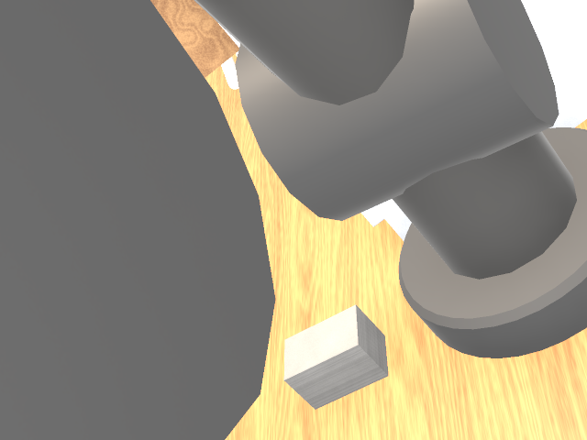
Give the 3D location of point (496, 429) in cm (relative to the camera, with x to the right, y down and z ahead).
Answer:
(10.3, 10.6, 50.4)

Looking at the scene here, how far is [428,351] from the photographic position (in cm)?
57.1

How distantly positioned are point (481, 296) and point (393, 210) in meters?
0.12

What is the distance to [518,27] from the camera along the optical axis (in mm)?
484

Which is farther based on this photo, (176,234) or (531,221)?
(531,221)

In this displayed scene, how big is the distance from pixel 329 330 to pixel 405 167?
0.493ft

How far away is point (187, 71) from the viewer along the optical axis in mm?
211

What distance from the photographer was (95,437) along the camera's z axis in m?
0.15

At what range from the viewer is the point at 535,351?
51.7 centimetres

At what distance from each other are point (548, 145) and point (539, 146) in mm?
18

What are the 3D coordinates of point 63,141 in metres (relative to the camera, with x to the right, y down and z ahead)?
(-0.039, -0.013, 0.168)

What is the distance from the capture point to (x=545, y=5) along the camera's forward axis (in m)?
0.58

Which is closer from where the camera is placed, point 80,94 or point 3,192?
point 3,192

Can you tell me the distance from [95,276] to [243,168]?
61 millimetres

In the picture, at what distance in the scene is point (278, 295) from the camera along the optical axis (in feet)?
2.29

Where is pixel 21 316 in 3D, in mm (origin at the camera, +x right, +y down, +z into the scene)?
(-39, 14, 144)

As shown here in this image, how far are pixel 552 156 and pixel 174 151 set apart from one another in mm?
361

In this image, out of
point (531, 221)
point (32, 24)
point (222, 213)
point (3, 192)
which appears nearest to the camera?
point (3, 192)

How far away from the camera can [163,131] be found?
0.19 m

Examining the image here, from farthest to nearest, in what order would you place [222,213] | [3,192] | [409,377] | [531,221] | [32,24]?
[409,377] > [531,221] > [222,213] > [32,24] > [3,192]

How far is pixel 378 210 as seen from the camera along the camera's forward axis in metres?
0.62

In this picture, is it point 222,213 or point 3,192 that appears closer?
point 3,192

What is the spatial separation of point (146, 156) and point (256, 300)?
0.04m
